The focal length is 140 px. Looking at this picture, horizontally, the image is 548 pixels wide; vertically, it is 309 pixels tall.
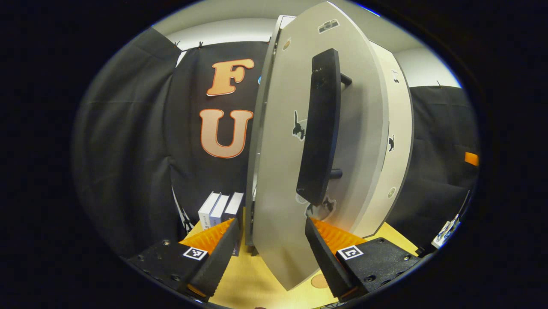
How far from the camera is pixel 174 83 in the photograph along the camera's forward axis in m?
0.610

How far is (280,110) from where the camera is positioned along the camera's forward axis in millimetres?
232

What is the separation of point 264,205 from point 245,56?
0.980m

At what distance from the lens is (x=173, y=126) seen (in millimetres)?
665

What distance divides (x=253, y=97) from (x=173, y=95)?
1.778ft

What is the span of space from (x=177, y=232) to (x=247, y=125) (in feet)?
3.356

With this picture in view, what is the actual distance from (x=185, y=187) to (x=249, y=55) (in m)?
1.103

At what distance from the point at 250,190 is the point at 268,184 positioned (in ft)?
0.240

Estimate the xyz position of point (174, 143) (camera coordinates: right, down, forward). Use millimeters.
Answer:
(-610, -93, 686)

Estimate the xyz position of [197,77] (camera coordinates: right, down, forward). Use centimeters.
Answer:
(-50.0, -59.3, 65.5)

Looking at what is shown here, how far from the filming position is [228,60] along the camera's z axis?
66.5 centimetres

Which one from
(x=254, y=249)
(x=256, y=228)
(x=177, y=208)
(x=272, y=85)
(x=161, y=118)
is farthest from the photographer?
(x=177, y=208)

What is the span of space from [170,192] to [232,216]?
685mm

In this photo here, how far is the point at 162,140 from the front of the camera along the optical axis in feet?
2.073

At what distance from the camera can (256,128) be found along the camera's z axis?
0.293 m

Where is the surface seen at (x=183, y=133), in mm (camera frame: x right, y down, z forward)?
(-550, -165, 706)

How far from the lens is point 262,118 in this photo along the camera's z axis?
291 mm

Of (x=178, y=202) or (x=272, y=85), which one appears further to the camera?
(x=178, y=202)

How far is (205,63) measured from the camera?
2.116 feet

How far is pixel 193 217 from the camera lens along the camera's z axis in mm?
805

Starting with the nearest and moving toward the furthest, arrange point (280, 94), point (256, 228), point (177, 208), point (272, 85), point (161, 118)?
point (280, 94) < point (272, 85) < point (256, 228) < point (161, 118) < point (177, 208)

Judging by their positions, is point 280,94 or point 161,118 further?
point 161,118

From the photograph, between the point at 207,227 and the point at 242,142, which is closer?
the point at 207,227
